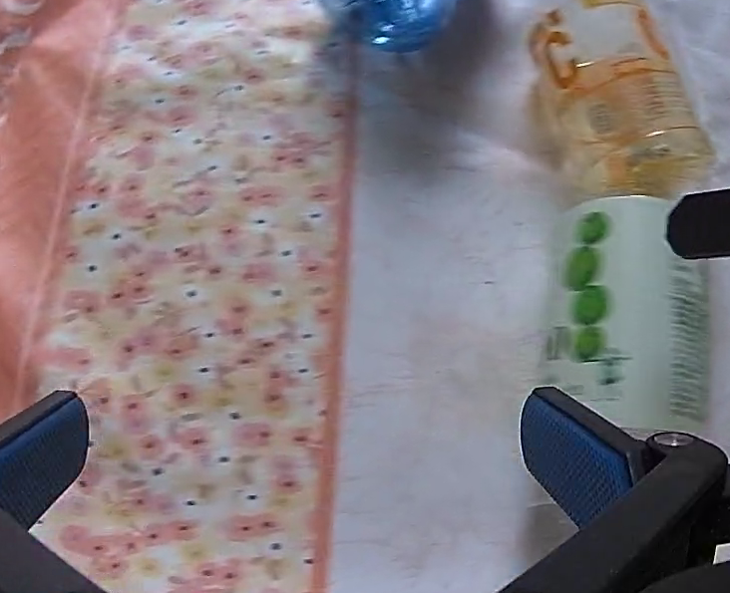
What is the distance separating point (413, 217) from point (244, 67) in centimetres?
9.8

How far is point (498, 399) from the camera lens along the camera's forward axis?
276mm

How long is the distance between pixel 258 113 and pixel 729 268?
22.2 centimetres

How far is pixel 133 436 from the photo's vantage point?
0.25m

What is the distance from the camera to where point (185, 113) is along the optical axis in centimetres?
29.5

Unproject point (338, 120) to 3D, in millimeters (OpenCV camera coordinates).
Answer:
(-11, -73, 305)

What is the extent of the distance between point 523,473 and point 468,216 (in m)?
0.10

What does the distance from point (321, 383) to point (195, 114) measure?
12.3 centimetres

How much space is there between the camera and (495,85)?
0.32 m

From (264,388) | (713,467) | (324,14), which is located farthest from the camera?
(324,14)

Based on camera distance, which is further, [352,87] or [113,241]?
[352,87]

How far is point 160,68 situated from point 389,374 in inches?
6.33

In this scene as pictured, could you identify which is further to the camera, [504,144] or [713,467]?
[504,144]

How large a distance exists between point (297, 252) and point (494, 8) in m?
0.16

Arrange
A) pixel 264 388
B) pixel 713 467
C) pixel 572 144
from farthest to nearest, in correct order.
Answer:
pixel 572 144
pixel 264 388
pixel 713 467

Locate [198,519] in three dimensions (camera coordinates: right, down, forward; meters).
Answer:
(-0.056, 0.078, 0.245)

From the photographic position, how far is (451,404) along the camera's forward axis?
273 millimetres

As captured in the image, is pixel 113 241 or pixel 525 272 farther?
pixel 525 272

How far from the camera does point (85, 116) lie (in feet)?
0.94

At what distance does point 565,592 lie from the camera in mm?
68

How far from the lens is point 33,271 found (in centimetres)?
26.1

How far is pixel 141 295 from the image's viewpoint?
0.879 ft

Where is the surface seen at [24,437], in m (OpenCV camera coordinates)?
(-0.057, 0.025, 0.114)
